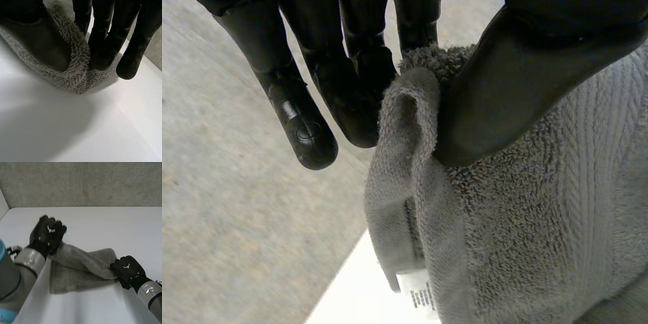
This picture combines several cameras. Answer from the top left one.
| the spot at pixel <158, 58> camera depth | 0.632 m |
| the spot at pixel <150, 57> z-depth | 0.656 m |
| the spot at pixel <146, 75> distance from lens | 0.473 m |
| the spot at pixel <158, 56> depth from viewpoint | 0.632 m |
